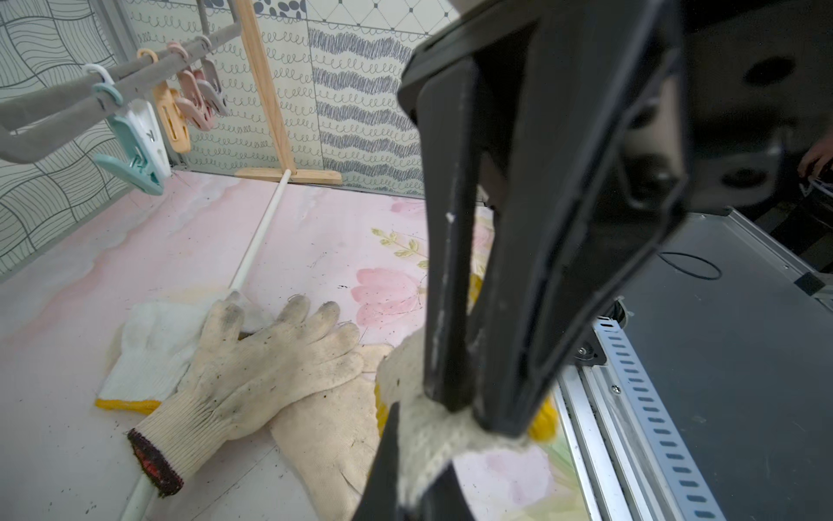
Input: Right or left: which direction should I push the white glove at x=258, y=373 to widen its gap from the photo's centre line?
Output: left
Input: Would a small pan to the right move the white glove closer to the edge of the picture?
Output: yes
